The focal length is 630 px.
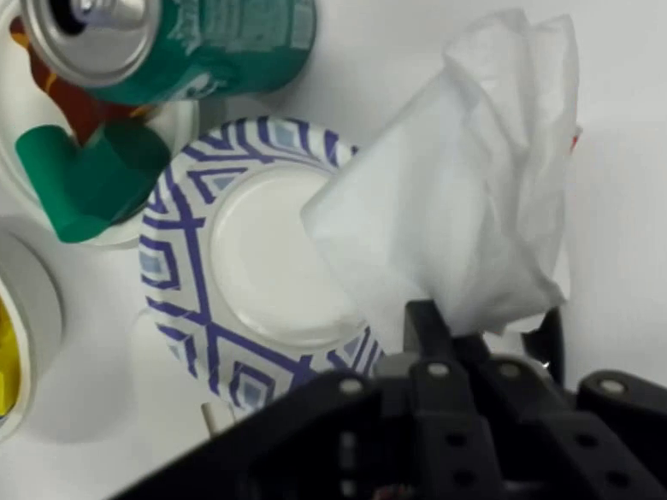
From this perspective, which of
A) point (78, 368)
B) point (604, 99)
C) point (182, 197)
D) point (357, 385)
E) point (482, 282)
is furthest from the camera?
point (78, 368)

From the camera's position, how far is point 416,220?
16.4 cm

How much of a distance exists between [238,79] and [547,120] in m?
0.13

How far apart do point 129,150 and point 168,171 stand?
28 millimetres

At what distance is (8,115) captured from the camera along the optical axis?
0.36 meters

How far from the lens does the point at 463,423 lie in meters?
0.10

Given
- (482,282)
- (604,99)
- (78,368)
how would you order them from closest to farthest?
(482,282) < (604,99) < (78,368)

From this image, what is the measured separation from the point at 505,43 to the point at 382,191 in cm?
4.8

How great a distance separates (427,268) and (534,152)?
0.04m

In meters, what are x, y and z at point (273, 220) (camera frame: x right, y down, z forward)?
(-0.031, -0.015, 0.327)

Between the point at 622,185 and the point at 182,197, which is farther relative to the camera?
the point at 182,197

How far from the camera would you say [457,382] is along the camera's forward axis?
0.401 feet

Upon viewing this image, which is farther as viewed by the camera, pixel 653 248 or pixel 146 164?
pixel 146 164

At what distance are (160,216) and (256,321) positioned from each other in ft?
0.26

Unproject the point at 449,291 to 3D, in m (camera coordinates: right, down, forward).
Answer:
(0.029, 0.010, 0.159)

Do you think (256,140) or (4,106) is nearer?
(256,140)

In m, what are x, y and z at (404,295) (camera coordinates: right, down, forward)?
(0.019, 0.012, 0.169)

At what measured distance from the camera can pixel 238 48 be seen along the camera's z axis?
232 mm

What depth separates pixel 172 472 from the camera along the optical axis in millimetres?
94

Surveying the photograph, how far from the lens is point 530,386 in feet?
0.40

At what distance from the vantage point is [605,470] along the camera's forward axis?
0.09 m

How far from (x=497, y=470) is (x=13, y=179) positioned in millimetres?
355

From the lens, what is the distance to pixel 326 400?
11.4 centimetres
